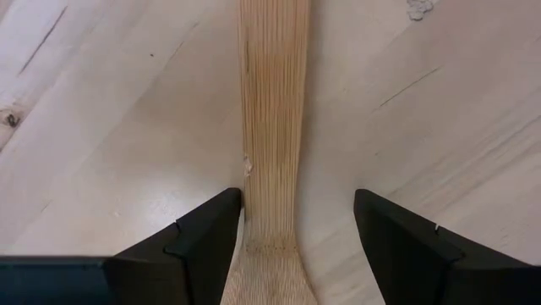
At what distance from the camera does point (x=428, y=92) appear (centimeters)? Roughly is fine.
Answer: Maybe 10 cm.
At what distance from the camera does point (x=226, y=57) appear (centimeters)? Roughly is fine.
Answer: Somewhere near 9 cm.
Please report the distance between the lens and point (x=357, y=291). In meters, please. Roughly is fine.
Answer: The depth is 0.13 m.
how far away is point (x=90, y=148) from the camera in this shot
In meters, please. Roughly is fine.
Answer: Depth: 0.10 m.
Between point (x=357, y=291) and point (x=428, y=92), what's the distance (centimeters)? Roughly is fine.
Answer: 9 cm
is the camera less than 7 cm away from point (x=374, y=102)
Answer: Nope
